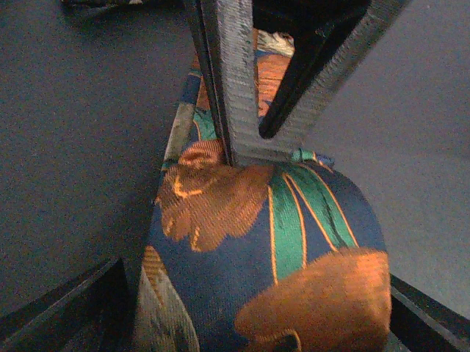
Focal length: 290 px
* **estimated depth of the roll at (280, 250):** 6.7cm
* **the roll at (280, 250) left or right of hand:** Right
* **gripper line to the roll at (280, 250), vertical (wrist cam):** Up 2.7cm
